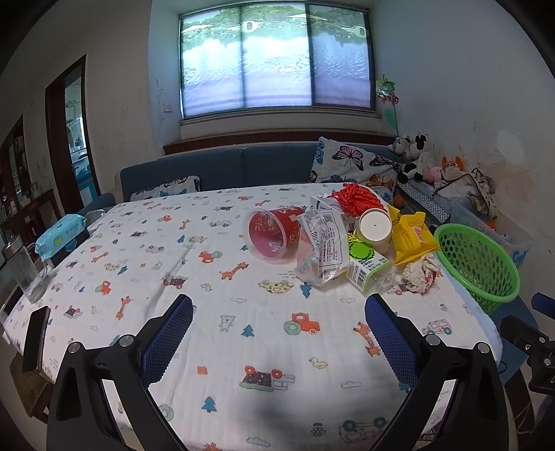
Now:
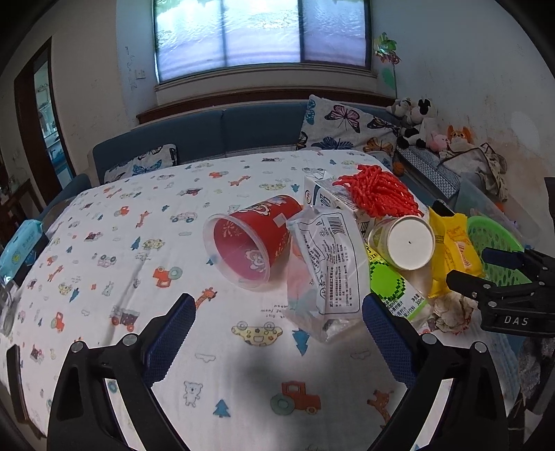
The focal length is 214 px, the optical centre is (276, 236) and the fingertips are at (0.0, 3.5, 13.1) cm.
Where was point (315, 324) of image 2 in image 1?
[314, 272]
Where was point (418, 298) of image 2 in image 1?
[384, 260]
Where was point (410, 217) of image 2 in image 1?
[374, 209]
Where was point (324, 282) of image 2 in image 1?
[320, 249]
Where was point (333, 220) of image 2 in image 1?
[326, 216]
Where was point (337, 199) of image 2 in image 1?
[331, 207]
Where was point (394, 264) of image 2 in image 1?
[366, 240]
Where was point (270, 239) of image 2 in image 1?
[287, 227]
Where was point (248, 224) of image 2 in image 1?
[274, 216]
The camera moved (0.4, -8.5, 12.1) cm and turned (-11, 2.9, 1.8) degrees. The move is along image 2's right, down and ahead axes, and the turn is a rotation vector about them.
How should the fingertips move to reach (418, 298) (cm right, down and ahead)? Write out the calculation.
Match in image 1: (384, 260)
Lens distortion: too large to triangulate
Depth by eye: about 16.7 cm
Right of the camera: about 13.7 cm
Down from the camera: about 6.1 cm
Offset = (right, down, depth) - fingertips = (13.7, 6.1, 16.7) - (0.0, 3.5, 13.1) = (13.7, 2.6, 3.6) cm
Would the fingertips close on that exact spot? no
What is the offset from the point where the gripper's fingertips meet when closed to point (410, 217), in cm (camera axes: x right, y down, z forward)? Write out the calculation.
Match in image 1: (374, 209)
Lens distortion: large, but it has little effect on this depth
Corrected for the turn = (374, 209) rotated by (11, -2.9, -1.8) degrees = (364, 164)
Shift in y = 164 - 217 = -53 px
Pixels from centre = 164 - 236 = -72 px
Depth = (focal length * move down - pixels from centre * move ahead) / shift = (214 * (-8.5) - (-72) * 12.1) / (-53) = (-1819 - (-871.2)) / (-53) = -947.8 / (-53) = 17.9 cm
Right of the camera: about 13.1 cm
Down from the camera: about -1.9 cm
Offset = (right, down, depth) - fingertips = (13.1, -1.9, 17.9) - (0.0, 3.5, 13.1) = (13.1, -5.4, 4.8) cm
Would the fingertips close on that exact spot? no
